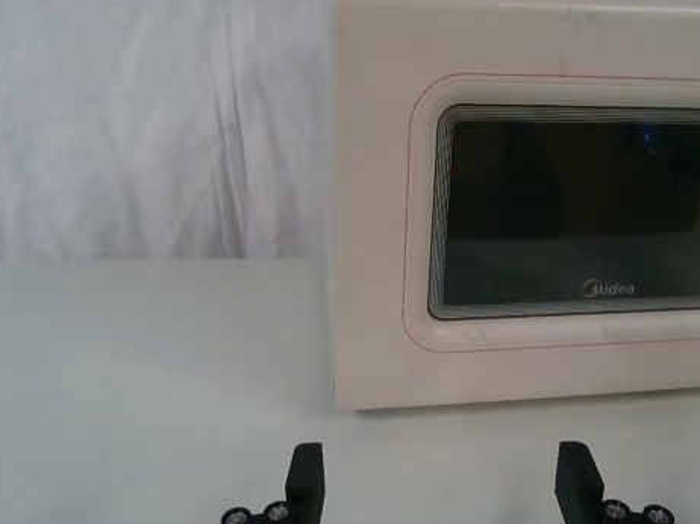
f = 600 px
Q: How far does the spot at pixel [431, 115] lie from the point of view of this shot? Answer in a sentence.
A: Along the camera's viewing axis, the spot at pixel [431, 115] is 29.6 cm out.
Q: Distance of the spot at pixel [59, 483] from the lens? Answer in a sentence.
A: The distance from the camera to the spot at pixel [59, 483] comes out to 34.3 cm.
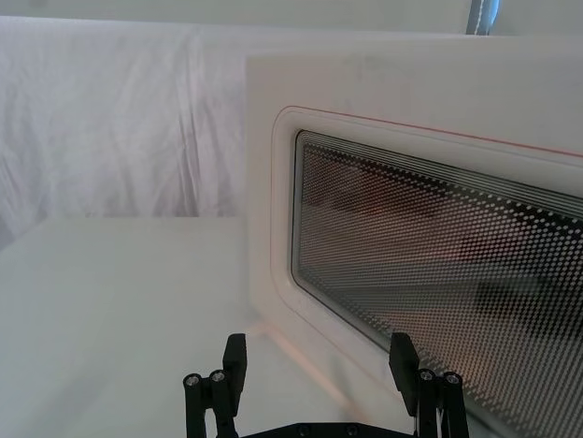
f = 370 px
Q: How far does the spot at pixel [120, 86] lie from the point of view of this shot? Answer in a sentence.
A: Along the camera's viewing axis, the spot at pixel [120, 86] is 60.9 cm out.
Q: Distance of the spot at pixel [265, 377] from the lens? Answer in a sentence.
A: The distance from the camera to the spot at pixel [265, 377] comes out to 30.8 cm.
